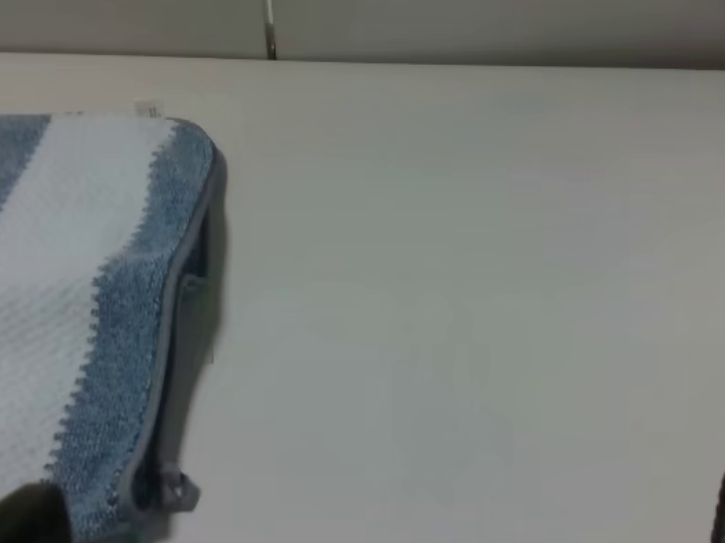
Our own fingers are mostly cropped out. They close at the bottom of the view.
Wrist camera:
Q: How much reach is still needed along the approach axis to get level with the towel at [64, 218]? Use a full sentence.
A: Ignoring sideways offset, the towel at [64, 218] is ahead of the fingertips along the approach axis by 40.6 cm.
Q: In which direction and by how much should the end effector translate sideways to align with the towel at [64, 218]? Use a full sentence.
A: The lateral move that lines the hand up with the towel at [64, 218] is 17.5 cm to the left.
